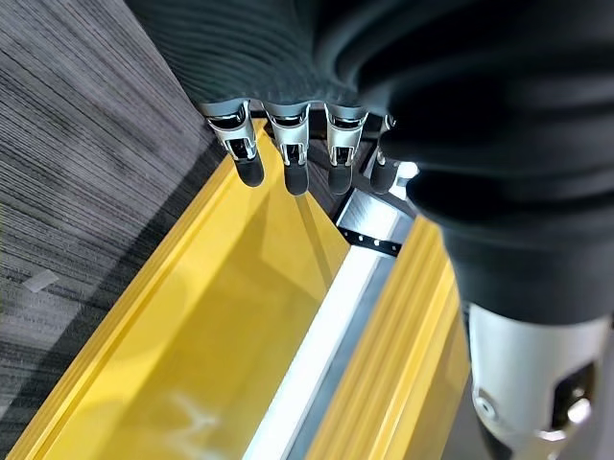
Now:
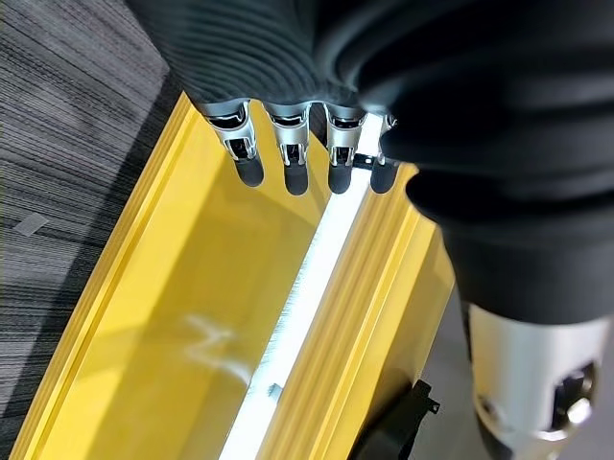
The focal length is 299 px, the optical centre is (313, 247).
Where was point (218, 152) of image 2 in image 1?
[237, 226]
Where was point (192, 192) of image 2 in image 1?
[206, 264]
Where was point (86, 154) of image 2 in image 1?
[111, 218]
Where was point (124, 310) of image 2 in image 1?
[112, 384]
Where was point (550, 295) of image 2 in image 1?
on the gripper
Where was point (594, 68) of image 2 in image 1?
on the gripper
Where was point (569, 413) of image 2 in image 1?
on the gripper
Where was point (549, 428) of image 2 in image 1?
on the gripper
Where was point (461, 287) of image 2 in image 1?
on the gripper
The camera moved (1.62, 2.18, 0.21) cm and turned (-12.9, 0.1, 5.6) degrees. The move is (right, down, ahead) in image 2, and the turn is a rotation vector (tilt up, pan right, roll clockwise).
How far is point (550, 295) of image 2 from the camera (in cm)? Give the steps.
Same point in image 1: it moves with the camera, so can't triangulate
Depth ≈ 5.4 cm
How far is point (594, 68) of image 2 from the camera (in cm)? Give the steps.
Same point in image 1: it moves with the camera, so can't triangulate
Depth ≈ 4.0 cm
